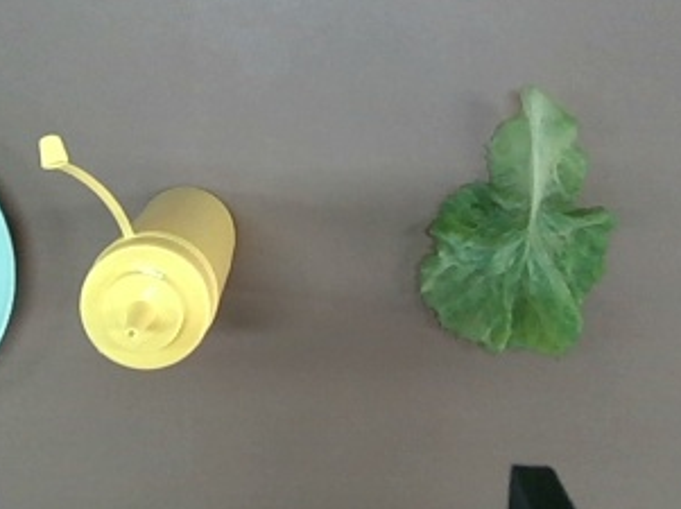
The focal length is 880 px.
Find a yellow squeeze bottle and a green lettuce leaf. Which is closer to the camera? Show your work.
Yellow squeeze bottle: at (154, 288), depth ≈ 39.6 cm
Green lettuce leaf: at (510, 268), depth ≈ 55.5 cm
Comparison: 39.6 < 55.5
Closer: yellow squeeze bottle
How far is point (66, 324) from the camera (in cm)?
57.8
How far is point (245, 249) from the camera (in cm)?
57.0
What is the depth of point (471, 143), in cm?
56.0
